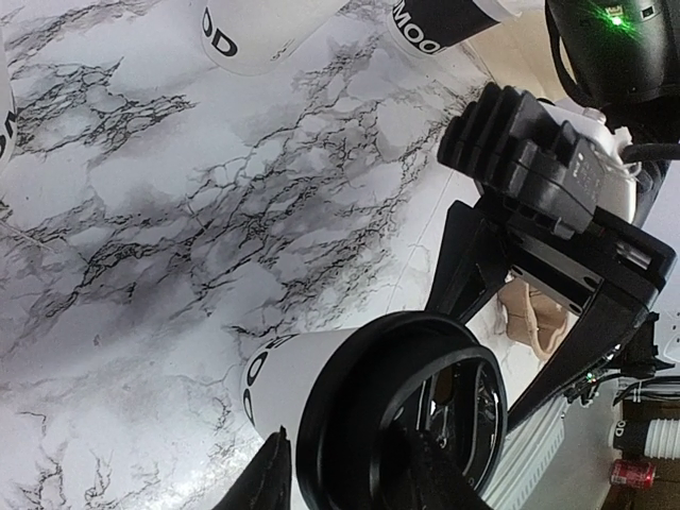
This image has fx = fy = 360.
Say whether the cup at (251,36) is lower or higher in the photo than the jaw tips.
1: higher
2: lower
1

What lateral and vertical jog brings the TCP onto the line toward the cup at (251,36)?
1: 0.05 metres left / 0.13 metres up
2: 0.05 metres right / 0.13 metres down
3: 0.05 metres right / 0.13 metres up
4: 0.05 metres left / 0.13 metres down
1

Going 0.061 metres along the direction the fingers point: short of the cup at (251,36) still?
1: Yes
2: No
1

